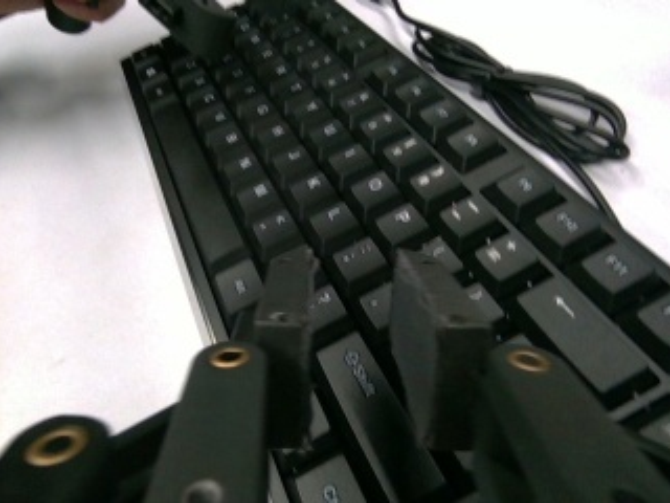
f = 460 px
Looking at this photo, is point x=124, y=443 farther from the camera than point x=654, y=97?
No.
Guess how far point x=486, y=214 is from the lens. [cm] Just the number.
15.1
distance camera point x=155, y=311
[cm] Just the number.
17.6
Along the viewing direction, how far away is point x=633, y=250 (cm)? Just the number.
13.6
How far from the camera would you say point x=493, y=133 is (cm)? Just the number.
17.5
